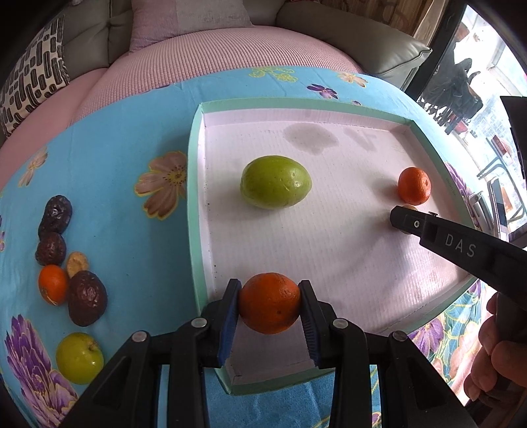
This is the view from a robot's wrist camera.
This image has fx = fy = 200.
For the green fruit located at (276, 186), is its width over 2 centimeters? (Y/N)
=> Y
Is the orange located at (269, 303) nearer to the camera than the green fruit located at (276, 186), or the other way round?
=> Of the green fruit located at (276, 186) and the orange located at (269, 303), the one in front from the camera's view is the orange.
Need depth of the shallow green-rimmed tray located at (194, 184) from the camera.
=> Seen from the camera, the shallow green-rimmed tray located at (194, 184) lies at a depth of 13.4 centimeters.
